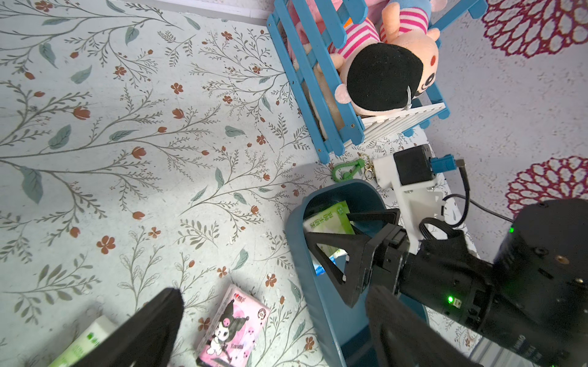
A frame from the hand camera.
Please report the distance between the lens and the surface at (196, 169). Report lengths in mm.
Approximately 290 millimeters.
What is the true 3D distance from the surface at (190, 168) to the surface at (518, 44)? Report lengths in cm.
They're about 71.2 centimeters apart.
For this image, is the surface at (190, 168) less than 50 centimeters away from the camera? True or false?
true
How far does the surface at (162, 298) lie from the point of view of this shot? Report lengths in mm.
Looks like 78 millimeters.
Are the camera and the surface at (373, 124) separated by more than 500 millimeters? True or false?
false
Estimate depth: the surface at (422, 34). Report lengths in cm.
About 36.1 centimeters.
